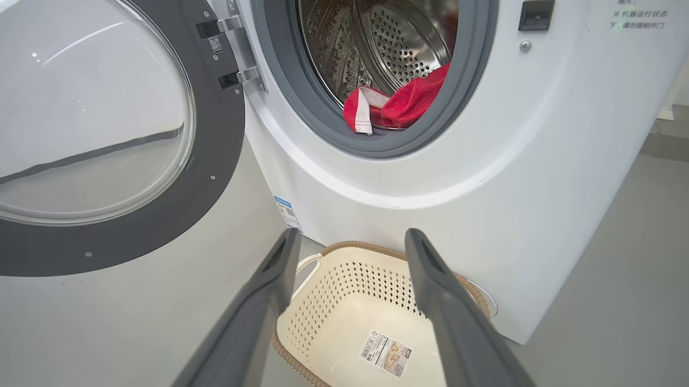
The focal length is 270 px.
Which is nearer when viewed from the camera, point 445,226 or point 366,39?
point 445,226

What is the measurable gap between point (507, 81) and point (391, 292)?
15.65 inches

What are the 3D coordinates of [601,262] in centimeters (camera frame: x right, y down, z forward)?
(50.0, 13.7, 49.3)

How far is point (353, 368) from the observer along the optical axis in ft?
1.413

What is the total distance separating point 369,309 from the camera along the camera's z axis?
508mm

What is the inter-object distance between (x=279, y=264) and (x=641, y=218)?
819 mm

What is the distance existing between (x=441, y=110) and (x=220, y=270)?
62.9 cm

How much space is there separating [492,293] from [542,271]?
0.306ft

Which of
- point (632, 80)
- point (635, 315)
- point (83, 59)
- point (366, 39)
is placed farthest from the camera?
point (366, 39)

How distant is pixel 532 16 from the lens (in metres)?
0.199

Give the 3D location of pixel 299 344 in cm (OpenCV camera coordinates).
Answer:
(-7.5, 25.8, 44.0)

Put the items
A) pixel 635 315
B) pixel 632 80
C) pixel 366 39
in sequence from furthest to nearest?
pixel 366 39 → pixel 635 315 → pixel 632 80

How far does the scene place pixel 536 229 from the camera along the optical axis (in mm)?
277

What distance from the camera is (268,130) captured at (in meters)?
0.504

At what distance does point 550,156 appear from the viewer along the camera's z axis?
22.9 centimetres

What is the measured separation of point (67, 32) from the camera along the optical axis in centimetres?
31.1

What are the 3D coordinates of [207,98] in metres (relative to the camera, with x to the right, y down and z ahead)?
(-0.218, -0.151, 0.417)

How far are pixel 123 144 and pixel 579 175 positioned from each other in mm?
575

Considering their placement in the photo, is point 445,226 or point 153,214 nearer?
point 445,226

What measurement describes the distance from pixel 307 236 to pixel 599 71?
60.3 cm

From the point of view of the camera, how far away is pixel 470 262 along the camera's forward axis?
0.369 metres

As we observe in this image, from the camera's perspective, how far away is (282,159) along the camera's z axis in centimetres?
52.7
